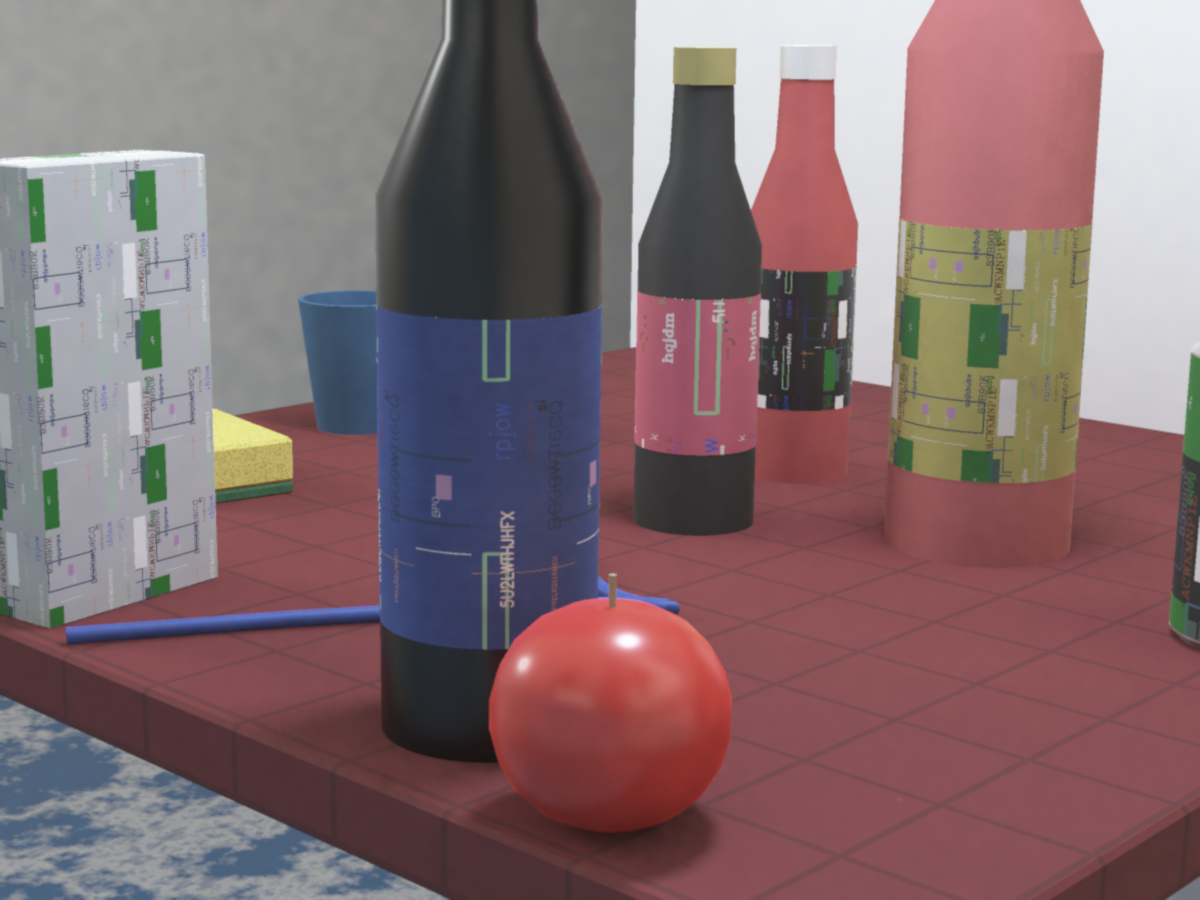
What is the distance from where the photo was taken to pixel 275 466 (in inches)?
39.48

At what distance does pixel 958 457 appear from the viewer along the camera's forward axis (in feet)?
2.902

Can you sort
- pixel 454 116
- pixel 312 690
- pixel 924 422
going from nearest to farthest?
1. pixel 454 116
2. pixel 312 690
3. pixel 924 422

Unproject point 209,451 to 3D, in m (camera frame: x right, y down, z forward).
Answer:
(-0.170, 0.001, 0.843)

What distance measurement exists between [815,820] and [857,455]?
528mm

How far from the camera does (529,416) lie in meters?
0.628

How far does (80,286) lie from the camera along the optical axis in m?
0.773

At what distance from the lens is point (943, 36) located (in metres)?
0.858

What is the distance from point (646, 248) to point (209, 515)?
24.2 centimetres

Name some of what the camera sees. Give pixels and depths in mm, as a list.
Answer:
- bottle (698, 318): 916 mm

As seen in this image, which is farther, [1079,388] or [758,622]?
[1079,388]

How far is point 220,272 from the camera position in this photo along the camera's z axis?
3.984m

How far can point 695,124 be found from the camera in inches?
35.90

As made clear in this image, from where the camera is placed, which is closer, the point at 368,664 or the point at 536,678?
the point at 536,678

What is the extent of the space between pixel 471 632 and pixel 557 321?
0.107m

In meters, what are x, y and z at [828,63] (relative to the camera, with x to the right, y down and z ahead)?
(0.120, -0.202, 1.017)

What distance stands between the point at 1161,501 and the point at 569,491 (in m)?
0.485

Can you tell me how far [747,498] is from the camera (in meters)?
0.950
